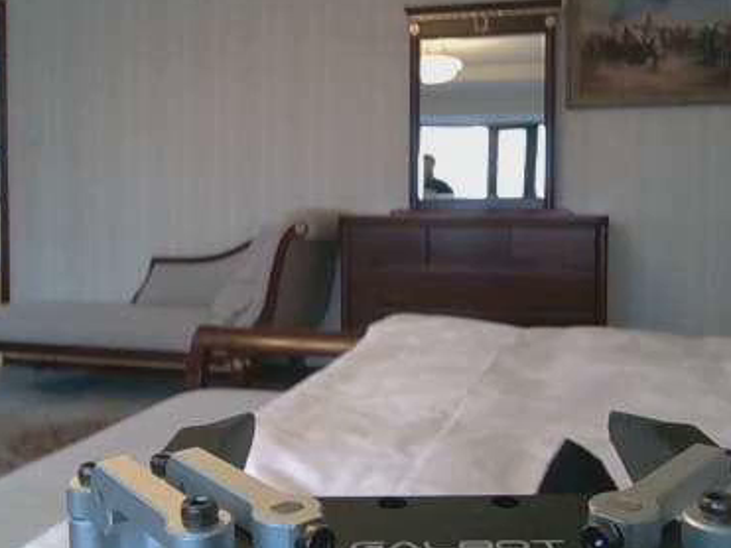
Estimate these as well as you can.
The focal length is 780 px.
**Along the optical axis, what's the offset from point (91, 409) to point (2, 255)? Reply in plain English.**
Depth difference is 0.99 m.

**Along the optical axis, what's the offset from point (467, 340) to point (487, 263)? Reply in plain English.**
Depth difference is 1.75 m.

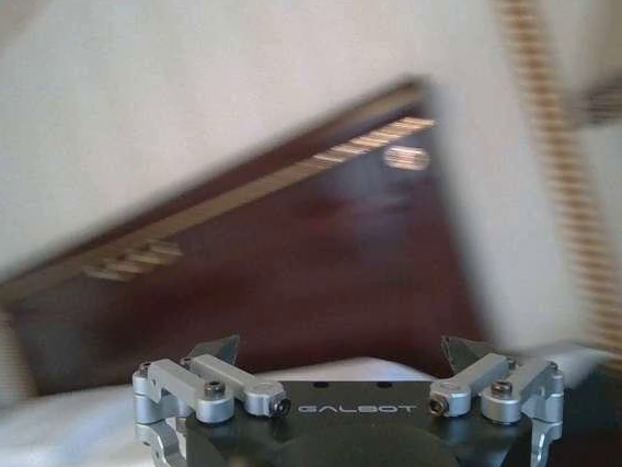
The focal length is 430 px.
**Along the optical axis, what's the offset from point (540, 120) to point (365, 87)? Reply in plain English.**
Depth difference is 0.16 m.

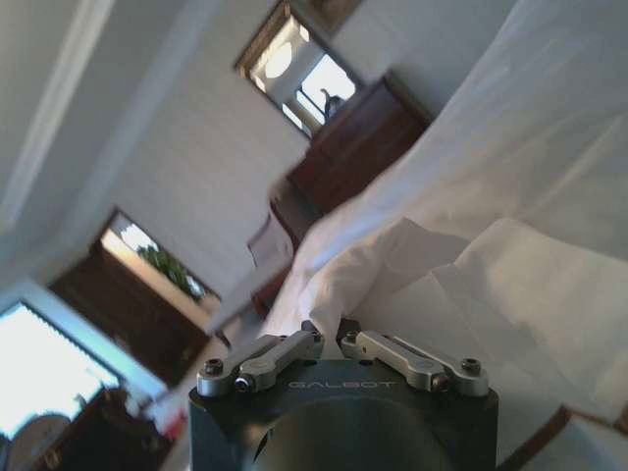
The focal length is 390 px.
**Along the optical axis, what's the offset from point (384, 139) to point (313, 106)? Reply in plain English.**
Depth difference is 0.46 m.

